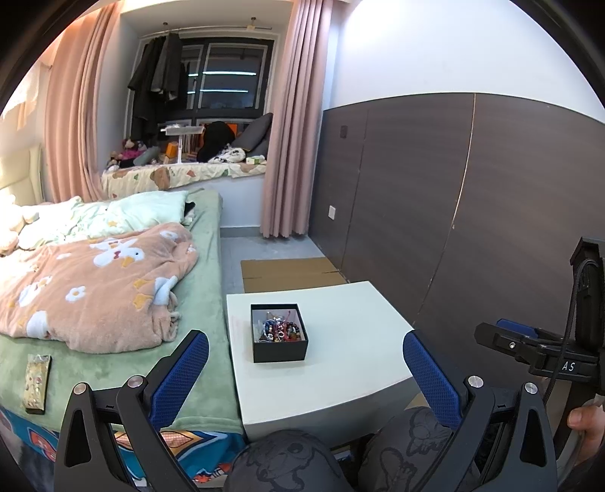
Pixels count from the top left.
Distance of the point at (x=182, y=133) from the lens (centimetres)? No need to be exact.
About 149 cm
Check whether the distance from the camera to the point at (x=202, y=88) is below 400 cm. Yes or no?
Yes
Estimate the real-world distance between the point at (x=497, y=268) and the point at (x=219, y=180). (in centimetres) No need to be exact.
About 188 cm
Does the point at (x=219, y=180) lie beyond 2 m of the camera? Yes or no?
No
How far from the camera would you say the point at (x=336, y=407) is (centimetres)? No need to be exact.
About 35 cm
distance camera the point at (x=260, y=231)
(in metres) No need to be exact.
About 1.95 m
